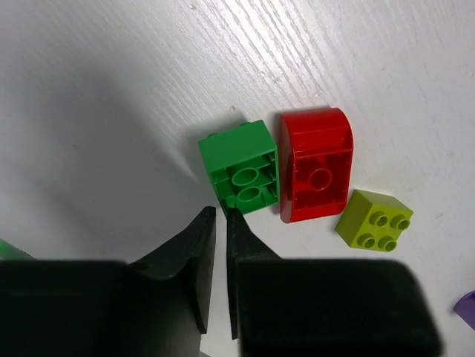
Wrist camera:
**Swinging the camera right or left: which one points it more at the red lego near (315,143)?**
right

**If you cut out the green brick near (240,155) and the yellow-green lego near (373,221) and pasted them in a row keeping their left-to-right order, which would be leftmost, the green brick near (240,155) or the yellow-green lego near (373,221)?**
the green brick

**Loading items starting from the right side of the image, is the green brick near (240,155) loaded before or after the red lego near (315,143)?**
after

